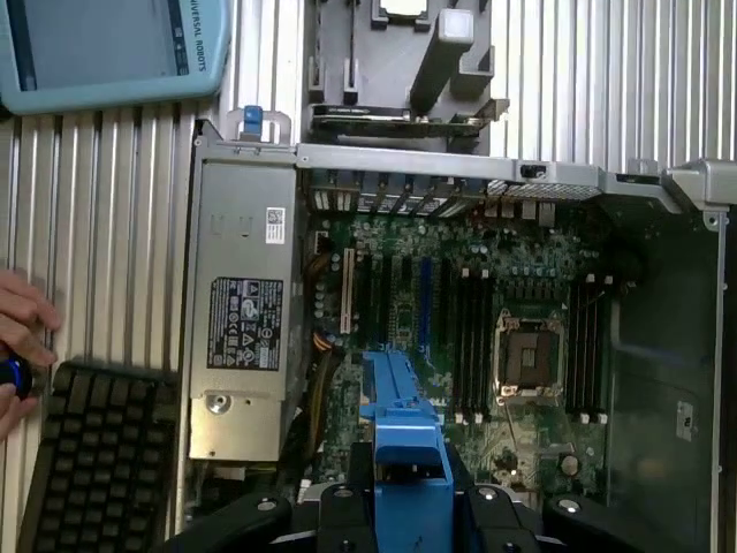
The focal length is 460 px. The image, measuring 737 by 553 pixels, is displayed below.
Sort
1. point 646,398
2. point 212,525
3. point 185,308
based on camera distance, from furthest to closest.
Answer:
point 646,398 > point 185,308 > point 212,525

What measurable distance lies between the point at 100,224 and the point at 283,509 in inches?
18.64

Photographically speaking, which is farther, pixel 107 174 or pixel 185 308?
pixel 107 174

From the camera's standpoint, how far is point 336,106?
41.4cm

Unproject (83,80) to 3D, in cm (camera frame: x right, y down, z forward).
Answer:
(-28.3, -20.1, 44.7)

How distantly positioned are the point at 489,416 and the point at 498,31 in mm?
426

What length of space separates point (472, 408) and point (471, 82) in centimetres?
34.1

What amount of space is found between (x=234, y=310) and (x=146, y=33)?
325 millimetres

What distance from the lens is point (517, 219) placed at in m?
0.482

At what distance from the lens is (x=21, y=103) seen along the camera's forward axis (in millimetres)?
441

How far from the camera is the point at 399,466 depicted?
10.8 cm

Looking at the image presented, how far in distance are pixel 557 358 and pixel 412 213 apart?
220 mm

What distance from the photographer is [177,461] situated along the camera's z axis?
0.313 meters

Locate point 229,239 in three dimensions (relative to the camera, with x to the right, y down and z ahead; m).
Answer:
(-0.097, -0.030, 0.317)

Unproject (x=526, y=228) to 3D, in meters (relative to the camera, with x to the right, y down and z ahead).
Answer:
(0.170, -0.057, 0.484)

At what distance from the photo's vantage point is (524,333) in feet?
1.582

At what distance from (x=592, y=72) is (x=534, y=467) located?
1.470 ft

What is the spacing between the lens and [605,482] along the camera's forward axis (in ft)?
1.596

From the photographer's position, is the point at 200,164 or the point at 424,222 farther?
the point at 424,222

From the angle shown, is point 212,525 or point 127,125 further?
point 127,125

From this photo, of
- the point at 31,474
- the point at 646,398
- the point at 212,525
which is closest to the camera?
the point at 212,525

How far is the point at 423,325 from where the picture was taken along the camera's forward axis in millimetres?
470

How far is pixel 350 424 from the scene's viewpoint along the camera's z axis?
0.467 metres
